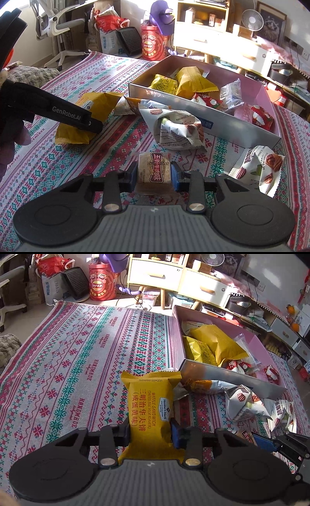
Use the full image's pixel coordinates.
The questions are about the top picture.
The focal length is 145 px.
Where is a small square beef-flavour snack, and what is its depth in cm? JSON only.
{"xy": [155, 166], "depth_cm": 12.3}
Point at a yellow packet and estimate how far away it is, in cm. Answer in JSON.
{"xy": [97, 100], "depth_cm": 19.3}
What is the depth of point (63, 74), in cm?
36.4
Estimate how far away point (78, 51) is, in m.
1.372
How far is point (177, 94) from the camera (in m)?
0.228
